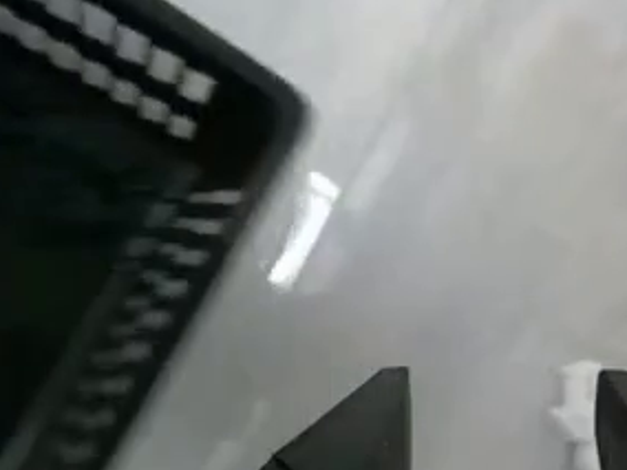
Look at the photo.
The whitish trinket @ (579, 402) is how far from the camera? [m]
It's roughly 0.205 m from the lens.

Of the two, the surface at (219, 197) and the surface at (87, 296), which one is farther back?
The more distant is the surface at (87, 296).

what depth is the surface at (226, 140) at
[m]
Roughly 0.158 m from the viewpoint.

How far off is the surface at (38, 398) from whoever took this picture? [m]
The depth is 0.176 m.

